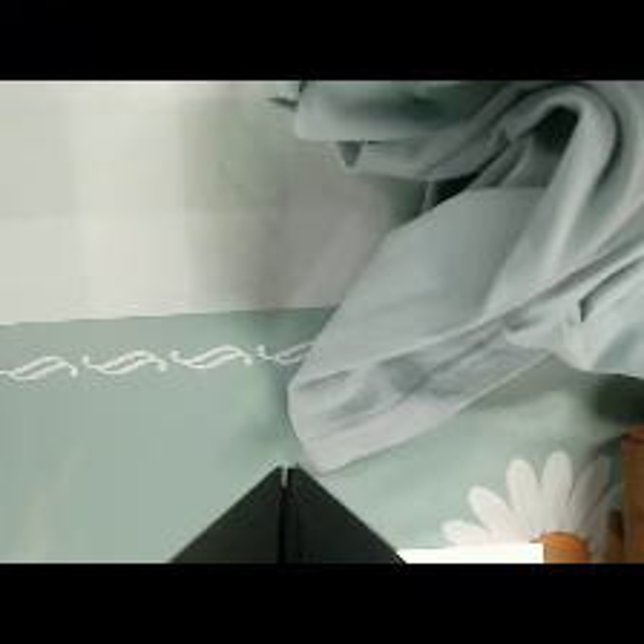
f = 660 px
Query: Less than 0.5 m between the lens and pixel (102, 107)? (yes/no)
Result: yes
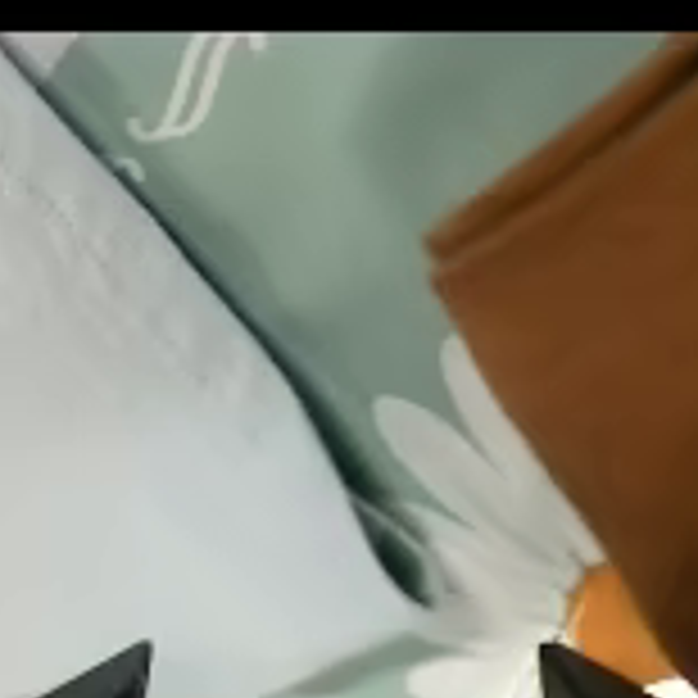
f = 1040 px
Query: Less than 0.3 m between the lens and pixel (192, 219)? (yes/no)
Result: yes
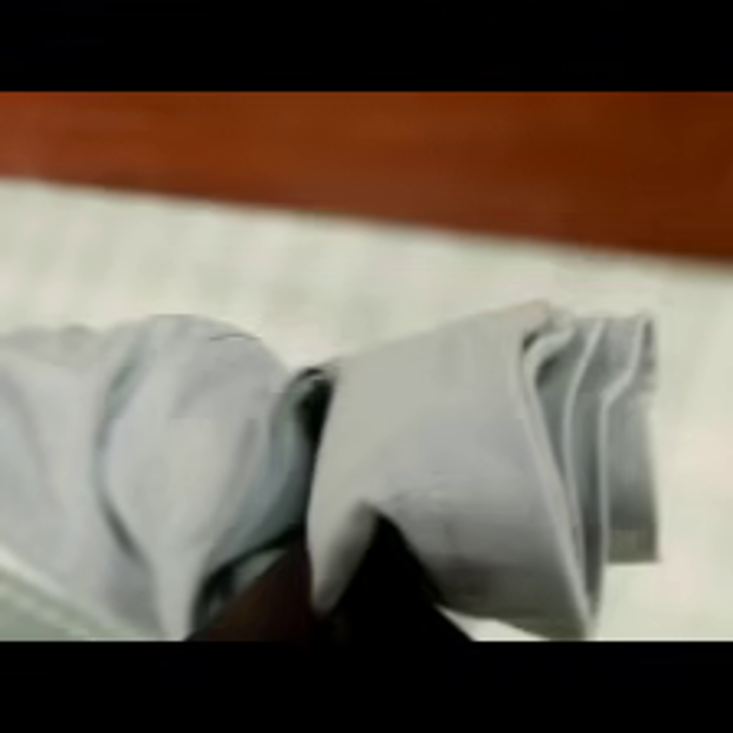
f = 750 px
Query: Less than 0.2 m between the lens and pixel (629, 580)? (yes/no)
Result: no
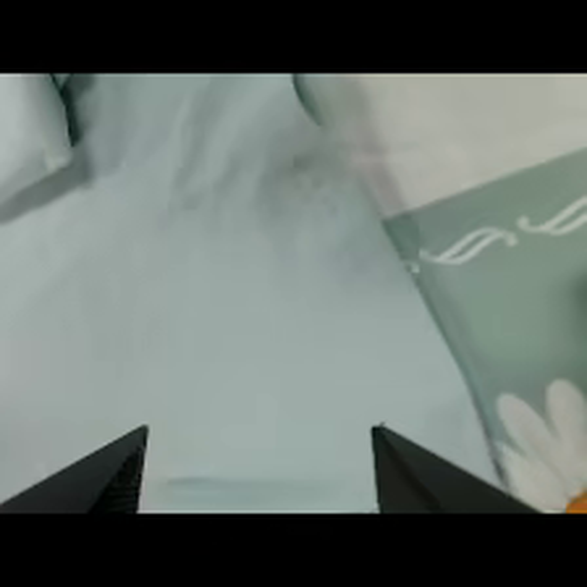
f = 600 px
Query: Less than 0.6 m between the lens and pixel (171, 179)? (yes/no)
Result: yes
